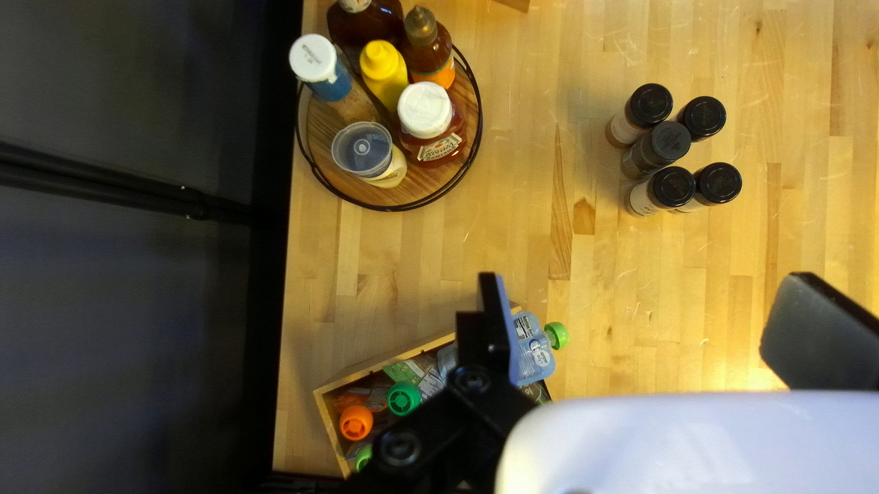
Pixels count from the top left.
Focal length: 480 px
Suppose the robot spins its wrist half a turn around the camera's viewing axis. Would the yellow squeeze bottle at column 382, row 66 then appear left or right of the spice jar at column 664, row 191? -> right
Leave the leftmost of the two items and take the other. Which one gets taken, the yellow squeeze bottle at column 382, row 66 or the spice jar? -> the spice jar
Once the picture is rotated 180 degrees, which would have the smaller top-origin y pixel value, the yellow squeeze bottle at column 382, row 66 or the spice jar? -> the spice jar
